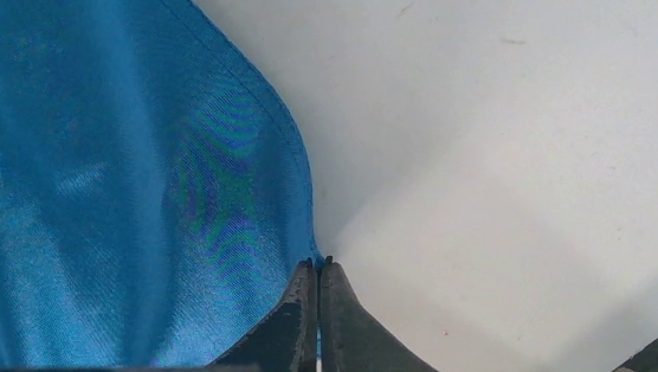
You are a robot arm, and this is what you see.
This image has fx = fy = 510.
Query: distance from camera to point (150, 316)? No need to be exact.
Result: Its depth is about 7 inches.
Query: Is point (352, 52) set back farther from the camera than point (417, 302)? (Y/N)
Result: N
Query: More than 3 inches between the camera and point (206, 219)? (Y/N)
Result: Y
